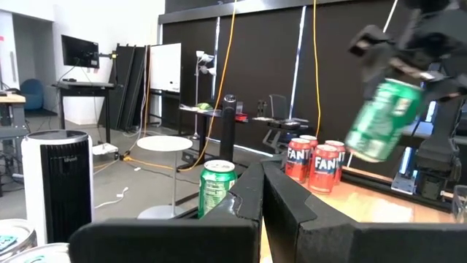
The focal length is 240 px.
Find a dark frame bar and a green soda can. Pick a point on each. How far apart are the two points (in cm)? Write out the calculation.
Dark frame bar: pixel (182, 17), depth ≈ 403.9 cm
Green soda can: pixel (387, 113), depth ≈ 29.4 cm
Gap in the image plane ≈ 226.6 cm
Depth gap = 403.9 − 29.4 = 374.5 cm
Straight-line distance = √(gap in the image plane² + depth gap²) = √(226.6² + 374.5²) = 437.7 cm
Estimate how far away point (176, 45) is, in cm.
404.0
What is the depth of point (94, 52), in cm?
294.2
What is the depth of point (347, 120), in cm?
275.7
